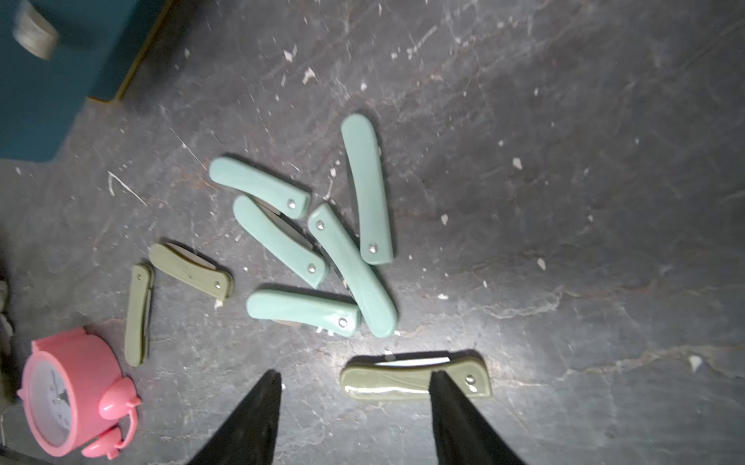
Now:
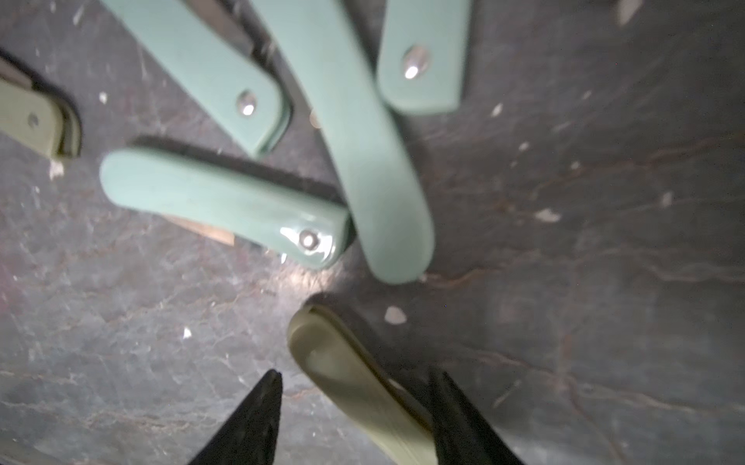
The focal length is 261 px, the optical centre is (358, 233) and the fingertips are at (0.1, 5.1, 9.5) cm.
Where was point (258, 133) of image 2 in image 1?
[316, 278]
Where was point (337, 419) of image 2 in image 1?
[371, 428]
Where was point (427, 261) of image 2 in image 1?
[394, 323]
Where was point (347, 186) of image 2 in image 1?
[355, 296]
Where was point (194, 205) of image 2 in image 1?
[289, 312]
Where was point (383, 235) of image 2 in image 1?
[373, 315]
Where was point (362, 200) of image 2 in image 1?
[362, 300]
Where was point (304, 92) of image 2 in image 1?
[333, 261]
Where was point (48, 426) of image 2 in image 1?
out of view
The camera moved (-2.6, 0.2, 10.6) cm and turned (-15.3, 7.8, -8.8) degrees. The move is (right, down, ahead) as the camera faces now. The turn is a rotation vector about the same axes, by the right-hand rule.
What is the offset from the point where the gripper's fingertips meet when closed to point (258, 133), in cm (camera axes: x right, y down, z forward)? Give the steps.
Match in image 1: (316, 278)
Lens distortion: small, but non-square pixels can throw off triangulation
Depth by eye ≈ 8.2 cm
Right of the camera ≈ -3.1 cm
Down from the camera ≈ -2.9 cm
Offset = (right, down, depth) − fingertips = (-3.1, -2.9, 8.2) − (0.1, 5.1, 9.5) = (-3.2, -8.0, -1.3) cm
Between the fingers? no
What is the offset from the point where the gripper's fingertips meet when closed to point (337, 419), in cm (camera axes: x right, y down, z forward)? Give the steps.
Match in image 1: (371, 428)
Lens distortion: small
Corrected for the turn = (371, 428) rotated by (15.3, -7.8, 8.8) degrees = (315, 334)
Shift in y = 334 − 419 = -85 px
Pixels from centre = 334 − 233 = 101 px
Depth = (focal length × move down − pixels from centre × move ahead) / shift = (261 × 0.2 − 101 × 10.6) / (-85) = (52.2 − 1070.6) / (-85) = -1018.4 / (-85) = 12.0 cm
Right of the camera ≈ -0.9 cm
Down from the camera ≈ 8.0 cm
Offset = (right, down, depth) − fingertips = (-0.9, 8.0, 12.0) − (0.1, 5.1, 9.5) = (-1.0, 2.9, 2.5) cm
Between the fingers? no
